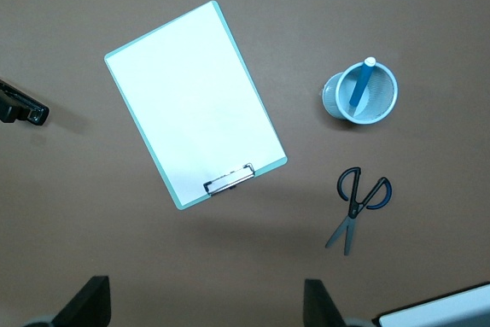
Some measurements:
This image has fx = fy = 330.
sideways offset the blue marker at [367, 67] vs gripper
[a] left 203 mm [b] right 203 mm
b

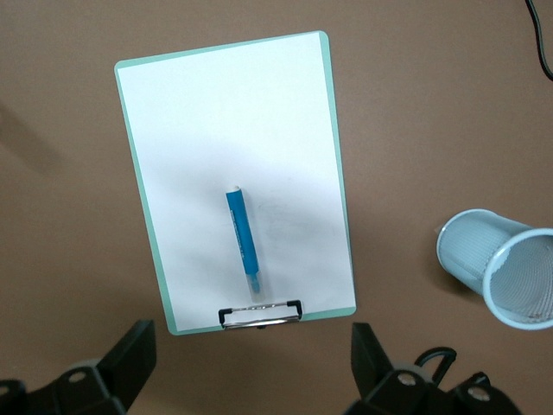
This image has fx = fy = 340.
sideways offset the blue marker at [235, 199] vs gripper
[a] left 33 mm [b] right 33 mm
a

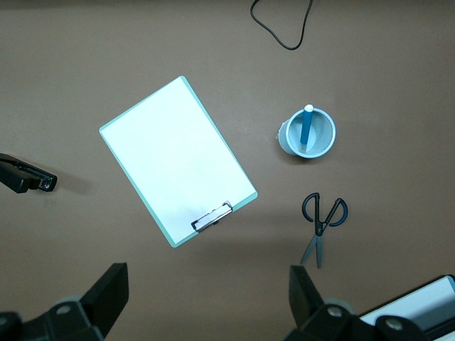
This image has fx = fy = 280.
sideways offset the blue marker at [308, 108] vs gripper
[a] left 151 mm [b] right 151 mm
b

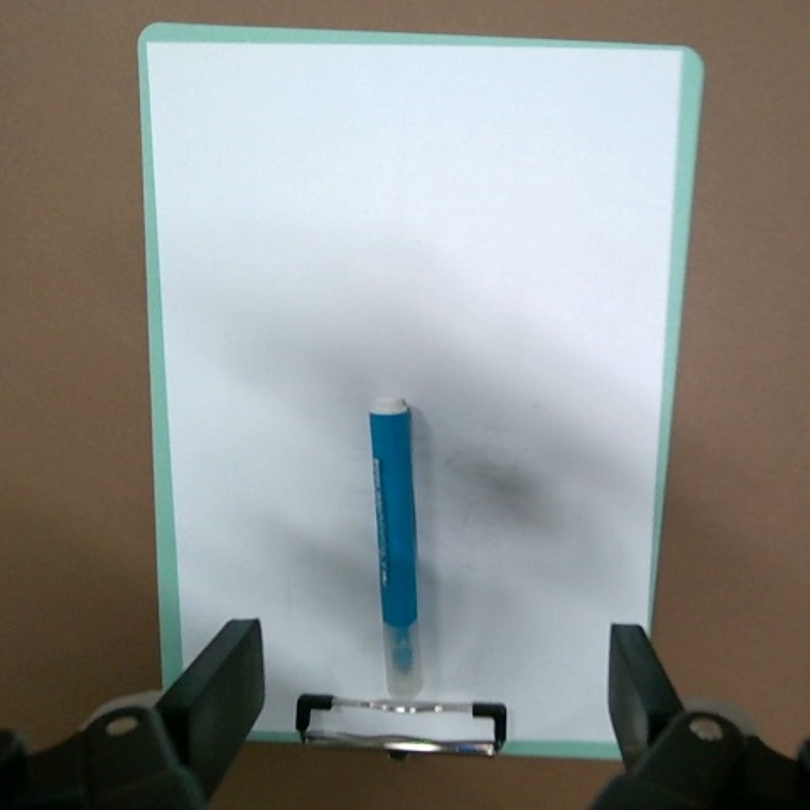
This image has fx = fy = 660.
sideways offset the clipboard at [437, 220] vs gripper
Left 7 mm

